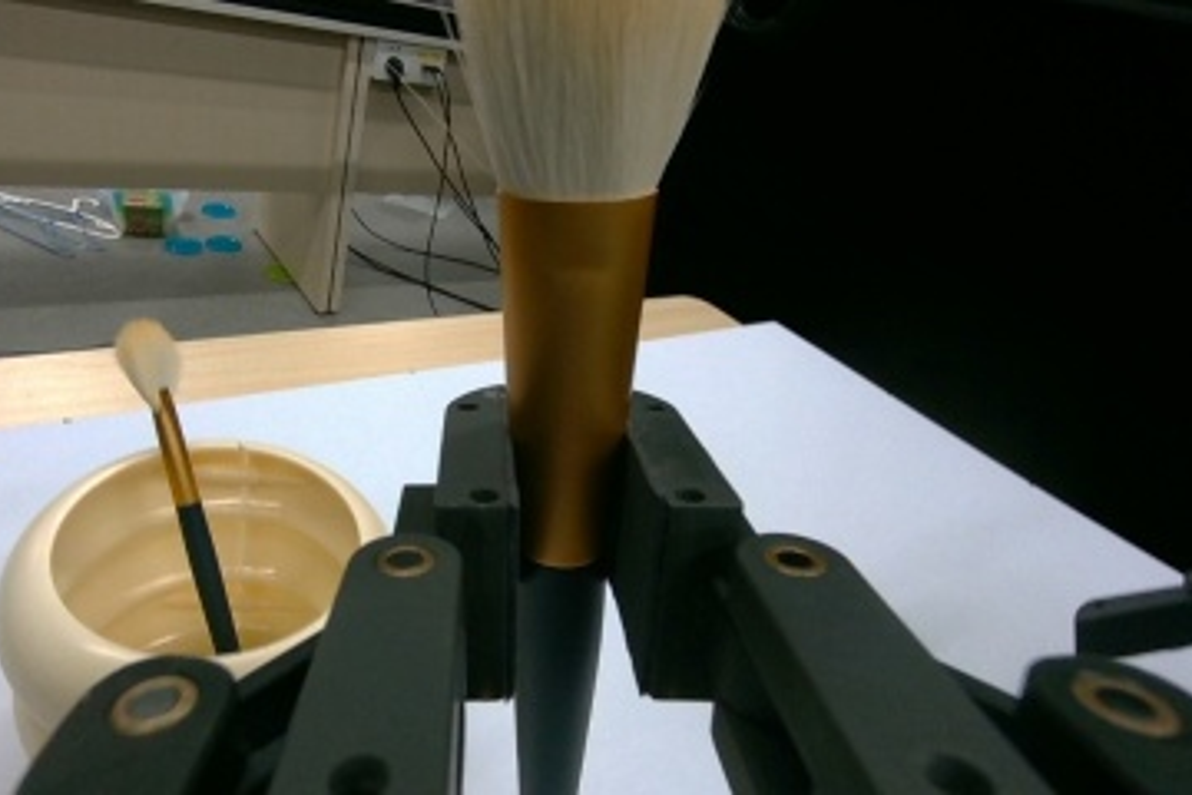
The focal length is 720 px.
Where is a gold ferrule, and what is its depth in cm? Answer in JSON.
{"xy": [577, 243], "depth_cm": 7.8}
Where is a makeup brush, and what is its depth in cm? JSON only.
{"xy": [147, 356], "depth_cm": 20.6}
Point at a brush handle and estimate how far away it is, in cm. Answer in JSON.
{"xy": [200, 554], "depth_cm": 21.4}
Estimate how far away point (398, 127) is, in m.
1.681
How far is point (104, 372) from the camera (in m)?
0.440
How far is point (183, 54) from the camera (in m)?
1.381
